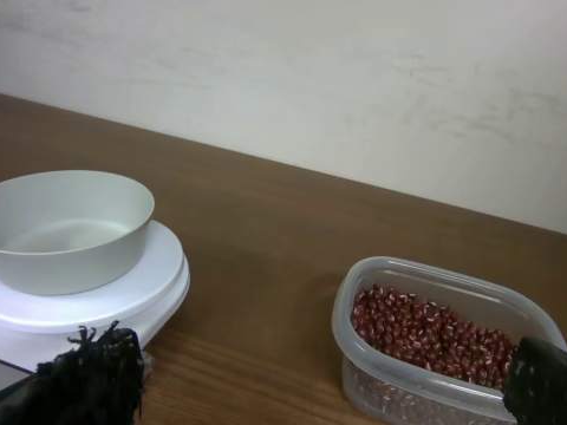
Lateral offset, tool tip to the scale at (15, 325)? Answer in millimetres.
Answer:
205mm left
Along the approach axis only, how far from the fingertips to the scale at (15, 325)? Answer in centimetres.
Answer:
Approximately 12.0cm
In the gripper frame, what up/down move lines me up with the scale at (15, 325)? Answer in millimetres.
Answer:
98mm down
